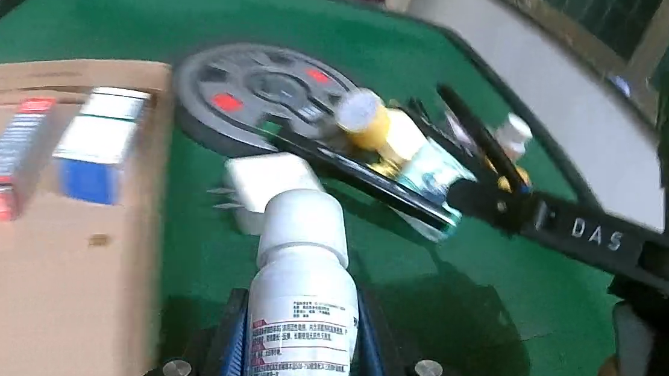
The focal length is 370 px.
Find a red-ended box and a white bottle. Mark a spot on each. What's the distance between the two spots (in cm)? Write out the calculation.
Red-ended box: at (1, 187), depth ~ 15.1 cm
White bottle: at (302, 307), depth ~ 9.7 cm
Offset across the image ~ 16.5 cm
Depth offset = 15.1 - 9.7 = 5.4 cm
Distance = sqrt(offset across the image**2 + depth offset**2) = sqrt(16.5**2 + 5.4**2) = 17.4 cm
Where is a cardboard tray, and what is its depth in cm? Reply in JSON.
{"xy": [11, 302], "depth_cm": 14.1}
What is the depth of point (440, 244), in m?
0.253
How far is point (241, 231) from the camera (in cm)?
21.4
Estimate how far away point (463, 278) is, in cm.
23.7
